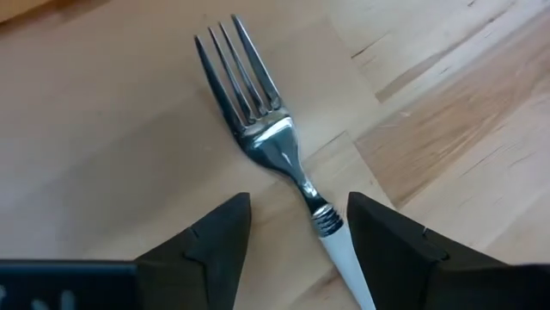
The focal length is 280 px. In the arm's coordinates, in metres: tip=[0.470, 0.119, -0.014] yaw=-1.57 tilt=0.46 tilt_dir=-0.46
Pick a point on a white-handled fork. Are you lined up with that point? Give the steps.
White-handled fork: pixel (267, 129)
Where the gripper would land: (302, 206)
Offset right in the picture ~ -0.017 m
Offset up in the picture ~ 0.027 m
Picture right, in the arm's axes = (cos(yaw), sin(yaw)) = (cos(-1.57), sin(-1.57)) = (0.001, -1.000)
Picture up, in the arm's axes = (-sin(yaw), cos(yaw)) = (1.000, 0.001)
Move = offset right * picture right + offset up * picture up = -0.017 * (0.001, -1.000) + 0.027 * (1.000, 0.001) = (0.027, 0.017) m
New position = tip + move = (0.470, 0.119) + (0.027, 0.017) = (0.497, 0.136) m
Distance to move = sqrt(0.027**2 + 0.017**2) = 0.032 m
Lined up (within 0.02 m)? 0.032 >= 0.02, so no
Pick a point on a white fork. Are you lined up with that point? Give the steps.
White fork: pixel (284, 155)
Where the gripper would land: (302, 206)
Offset right in the picture ~ -0.011 m
Offset up in the picture ~ 0.019 m
Picture right, in the arm's axes = (cos(yaw), sin(yaw)) = (cos(-1.57), sin(-1.57)) = (0.001, -1.000)
Picture up, in the arm's axes = (-sin(yaw), cos(yaw)) = (1.000, 0.001)
Move = offset right * picture right + offset up * picture up = -0.011 * (0.001, -1.000) + 0.019 * (1.000, 0.001) = (0.019, 0.011) m
New position = tip + move = (0.470, 0.119) + (0.019, 0.011) = (0.489, 0.130) m
Distance to move = sqrt(0.019**2 + 0.011**2) = 0.022 m
Lined up (within 0.02 m)? 0.022 >= 0.02, so no
